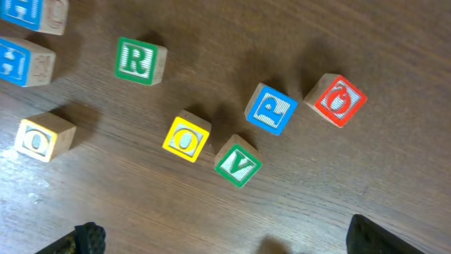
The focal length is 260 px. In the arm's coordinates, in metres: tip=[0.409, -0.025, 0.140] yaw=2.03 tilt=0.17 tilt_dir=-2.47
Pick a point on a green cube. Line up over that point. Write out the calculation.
Green cube: pixel (239, 164)
Going straight down, the gripper lands at: (222, 134)
Offset right in the image ≈ 0.015 m
Offset up in the image ≈ -0.017 m
Image right, in the arm's axes = (cos(yaw), sin(yaw)) = (cos(2.03), sin(2.03)) = (-0.443, 0.896)
Image up, in the arm's axes = (-sin(yaw), cos(yaw)) = (-0.896, -0.443)
Move = offset right × image right + offset up × image up = 0.015 × (-0.443, 0.896) + (-0.017) × (-0.896, -0.443) = (0.009, 0.021) m
Goal = tip + move = (0.409, -0.025) + (0.009, 0.021) = (0.418, -0.004) m
Length of the move = √(0.009² + 0.021²) = 0.023 m
Lined up already (within 0.02 m)? 0.023 ≥ 0.02, so no
